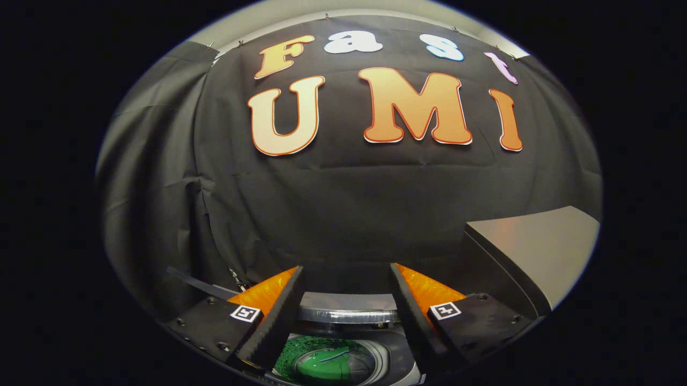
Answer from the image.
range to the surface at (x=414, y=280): 11.4 cm
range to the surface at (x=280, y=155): 53.7 cm
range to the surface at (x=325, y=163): 51.9 cm
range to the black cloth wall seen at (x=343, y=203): 54.5 cm
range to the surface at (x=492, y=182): 44.5 cm
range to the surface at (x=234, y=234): 62.7 cm
